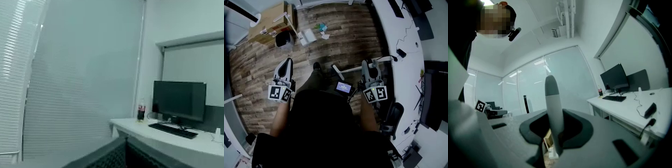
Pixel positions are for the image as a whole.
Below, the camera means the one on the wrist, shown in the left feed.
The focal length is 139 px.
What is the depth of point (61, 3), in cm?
111.4
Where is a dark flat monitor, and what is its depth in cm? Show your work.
Location: (179, 99)
Edge pixels: (178, 117), (180, 81)
Apparent span = √((180 − 178)² + (117 − 81)²) = 36 px
Actual span ≈ 35.5 cm
Depth = focal length × actual span / apparent span = 139 × 35.5 / 36 = 137.1 cm
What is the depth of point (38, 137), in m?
0.98
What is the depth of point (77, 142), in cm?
120.0
